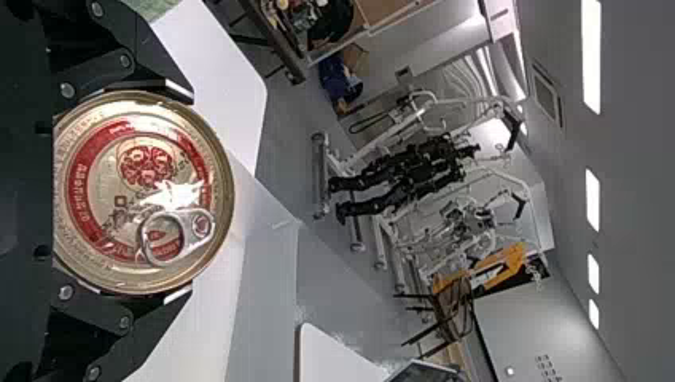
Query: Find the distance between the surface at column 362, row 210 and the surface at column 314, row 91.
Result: 185 cm
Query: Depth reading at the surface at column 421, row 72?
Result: 483 cm
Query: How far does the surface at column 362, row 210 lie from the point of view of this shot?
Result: 327 cm
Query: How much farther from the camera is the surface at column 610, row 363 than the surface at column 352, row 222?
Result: 169 cm
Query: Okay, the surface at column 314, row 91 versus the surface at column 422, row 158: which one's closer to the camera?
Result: the surface at column 422, row 158
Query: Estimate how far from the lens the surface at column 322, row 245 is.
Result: 273 cm
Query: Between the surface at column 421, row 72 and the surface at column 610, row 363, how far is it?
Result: 517 cm
